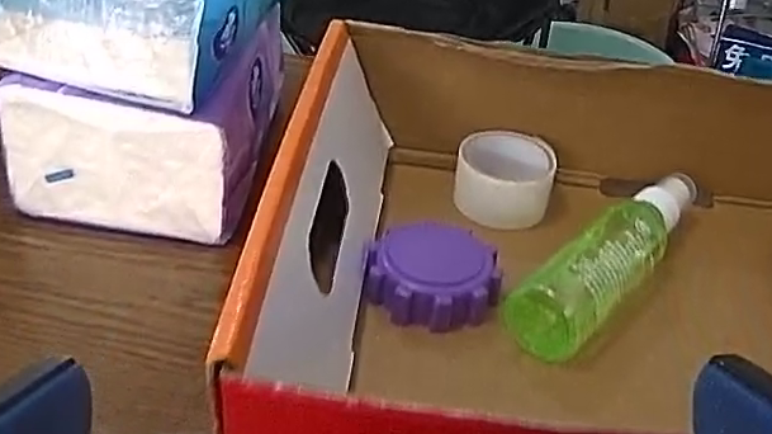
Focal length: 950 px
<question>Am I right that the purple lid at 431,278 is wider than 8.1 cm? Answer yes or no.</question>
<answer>no</answer>
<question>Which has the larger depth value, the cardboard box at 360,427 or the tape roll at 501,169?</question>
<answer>the tape roll</answer>
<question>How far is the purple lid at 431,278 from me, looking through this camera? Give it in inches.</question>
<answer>~14.1 in</answer>
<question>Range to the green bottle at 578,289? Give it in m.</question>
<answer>~0.338 m</answer>
